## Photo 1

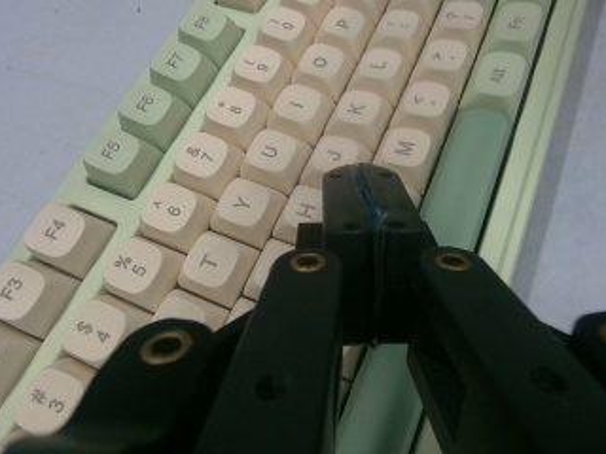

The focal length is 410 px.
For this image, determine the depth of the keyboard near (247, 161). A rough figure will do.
13 centimetres.
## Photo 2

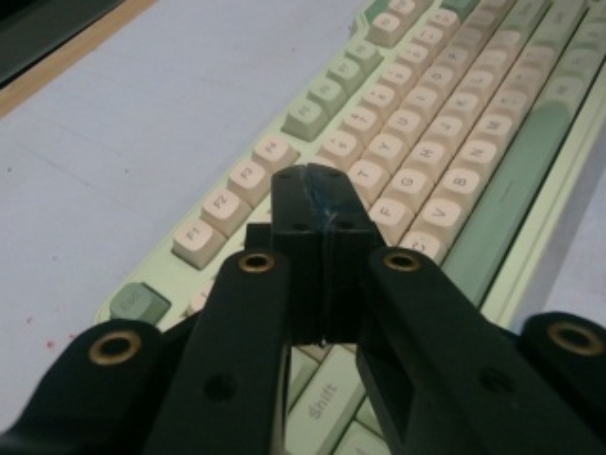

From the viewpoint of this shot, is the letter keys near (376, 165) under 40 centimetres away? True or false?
True.
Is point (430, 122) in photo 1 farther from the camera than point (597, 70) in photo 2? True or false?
False.
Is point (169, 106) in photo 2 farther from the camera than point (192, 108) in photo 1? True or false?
True.
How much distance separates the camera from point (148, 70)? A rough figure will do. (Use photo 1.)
15 centimetres.
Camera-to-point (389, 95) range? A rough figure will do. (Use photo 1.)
13 centimetres.
